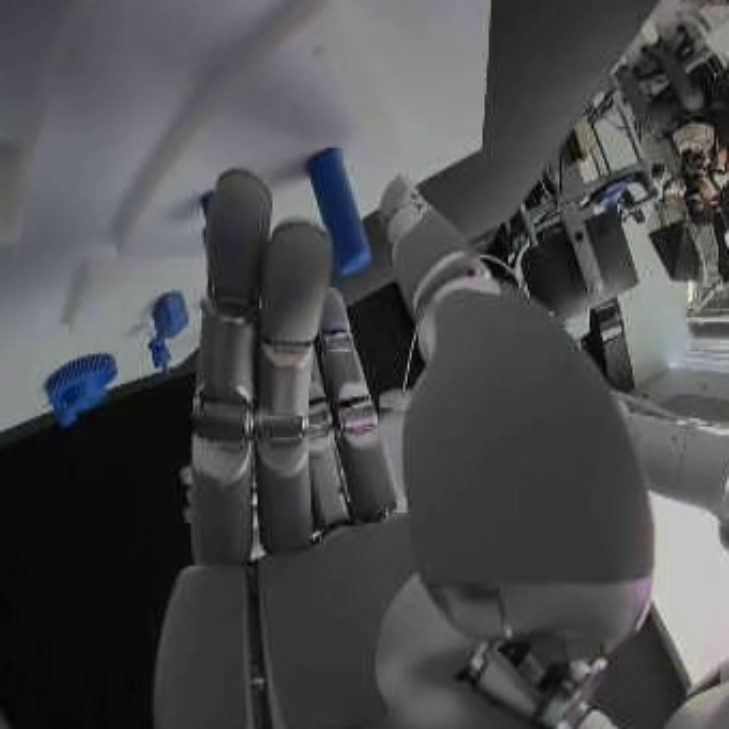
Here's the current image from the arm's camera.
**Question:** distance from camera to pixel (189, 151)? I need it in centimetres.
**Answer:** 7.9 cm

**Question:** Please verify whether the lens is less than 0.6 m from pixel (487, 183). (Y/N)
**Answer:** Y

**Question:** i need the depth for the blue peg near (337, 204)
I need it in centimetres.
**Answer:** 11.1 cm

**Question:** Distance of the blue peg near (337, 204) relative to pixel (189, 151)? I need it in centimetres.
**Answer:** 5.9 cm

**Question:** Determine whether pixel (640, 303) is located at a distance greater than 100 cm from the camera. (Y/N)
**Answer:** Y

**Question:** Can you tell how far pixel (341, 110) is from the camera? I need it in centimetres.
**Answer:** 9.7 cm

